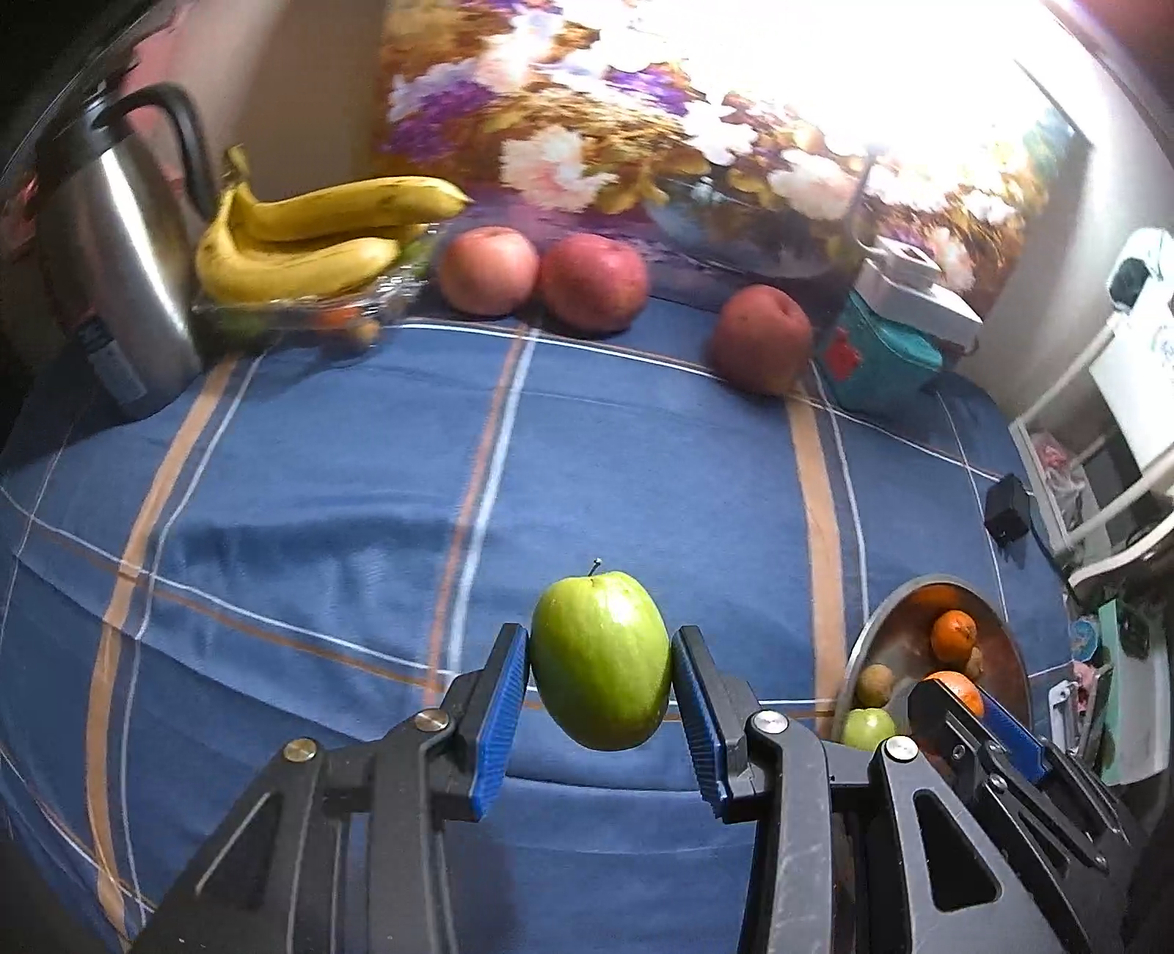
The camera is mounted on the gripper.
Destination is the green fruit at (x=601, y=660). Moving the small orange at (x=955, y=634) there: closer to the camera or farther from the camera? closer
Imagine someone sliding the metal bowl at (x=894, y=637) over to the green fruit at (x=601, y=660). Right or left, in the image? left
If the robot picked up the metal bowl at (x=894, y=637) and carried it to the green fruit at (x=601, y=660), would that object end up farther from the camera or closer to it than where it started? closer
To get to the green fruit at (x=601, y=660) in this view, which way must the small orange at (x=955, y=634) slide, left or right? left
